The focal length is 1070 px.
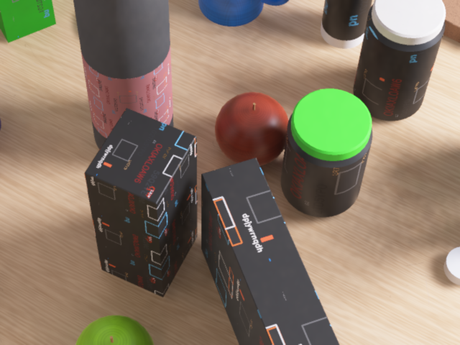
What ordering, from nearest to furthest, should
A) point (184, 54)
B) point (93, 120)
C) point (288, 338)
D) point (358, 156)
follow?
point (288, 338)
point (358, 156)
point (93, 120)
point (184, 54)

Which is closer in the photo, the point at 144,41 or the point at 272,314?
the point at 272,314

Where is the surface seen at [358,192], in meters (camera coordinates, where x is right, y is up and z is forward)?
(0.135, -0.021, 1.119)

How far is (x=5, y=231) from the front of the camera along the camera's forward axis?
3.637 ft

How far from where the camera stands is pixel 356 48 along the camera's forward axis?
124.6 cm

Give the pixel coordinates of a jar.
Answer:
(398,56)

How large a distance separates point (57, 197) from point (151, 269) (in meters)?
0.162

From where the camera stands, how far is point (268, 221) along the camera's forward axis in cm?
95.1

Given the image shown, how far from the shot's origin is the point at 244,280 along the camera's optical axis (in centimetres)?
92.3

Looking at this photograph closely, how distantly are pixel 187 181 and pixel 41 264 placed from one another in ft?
0.674

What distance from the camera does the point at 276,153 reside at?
1.121 meters

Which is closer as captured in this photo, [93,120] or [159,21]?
[159,21]

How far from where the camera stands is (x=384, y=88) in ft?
3.734

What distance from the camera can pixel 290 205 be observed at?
3.715 feet

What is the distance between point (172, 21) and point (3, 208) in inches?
12.10

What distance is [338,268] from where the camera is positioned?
1.094 m

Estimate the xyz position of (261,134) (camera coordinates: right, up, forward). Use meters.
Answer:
(0.032, 0.039, 1.100)

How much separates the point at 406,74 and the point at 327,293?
0.243m
